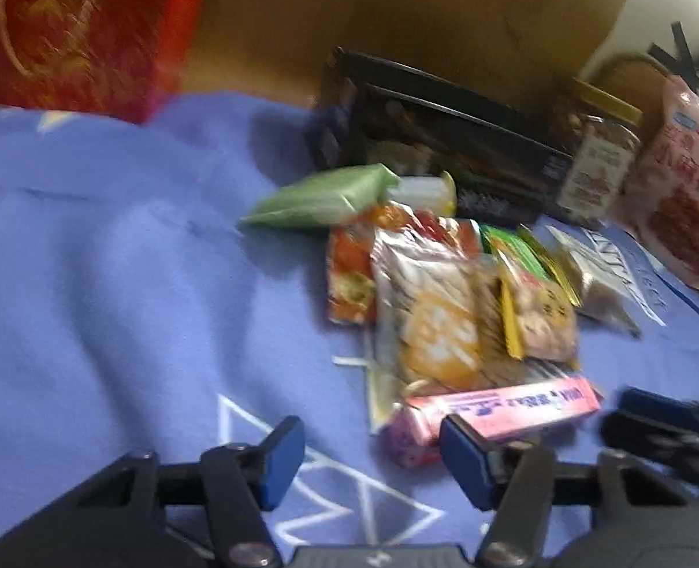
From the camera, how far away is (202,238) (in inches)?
8.82

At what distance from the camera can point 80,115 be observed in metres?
0.29

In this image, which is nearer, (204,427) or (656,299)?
(204,427)

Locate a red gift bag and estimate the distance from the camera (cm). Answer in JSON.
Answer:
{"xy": [79, 21], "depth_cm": 24.9}

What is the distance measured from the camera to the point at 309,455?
0.515 feet

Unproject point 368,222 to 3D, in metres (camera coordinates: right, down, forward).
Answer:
(0.010, -0.032, 0.226)

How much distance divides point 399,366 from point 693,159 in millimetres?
466

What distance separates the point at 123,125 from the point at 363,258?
0.764 ft

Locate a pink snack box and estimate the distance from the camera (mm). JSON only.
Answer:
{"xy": [495, 411], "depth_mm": 159}

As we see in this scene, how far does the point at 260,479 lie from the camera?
0.09 m

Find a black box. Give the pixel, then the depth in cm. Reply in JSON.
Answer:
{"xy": [437, 143], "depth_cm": 27.7}

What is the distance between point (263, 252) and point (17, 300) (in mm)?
133

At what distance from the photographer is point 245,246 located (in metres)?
0.23

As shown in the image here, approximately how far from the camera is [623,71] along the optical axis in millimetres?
392

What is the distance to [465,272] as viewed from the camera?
0.21 metres

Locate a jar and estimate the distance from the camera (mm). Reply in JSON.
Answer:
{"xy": [599, 160], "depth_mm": 376}

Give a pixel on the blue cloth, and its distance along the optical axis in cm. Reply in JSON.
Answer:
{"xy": [79, 287], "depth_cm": 17.3}

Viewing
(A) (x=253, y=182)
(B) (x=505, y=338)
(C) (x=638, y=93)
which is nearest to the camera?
(B) (x=505, y=338)

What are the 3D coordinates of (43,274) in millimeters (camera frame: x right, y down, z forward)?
(-151, -9, 172)

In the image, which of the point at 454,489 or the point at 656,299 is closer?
the point at 454,489

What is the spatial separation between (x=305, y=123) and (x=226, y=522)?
35.8cm

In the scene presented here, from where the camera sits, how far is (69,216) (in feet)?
0.67
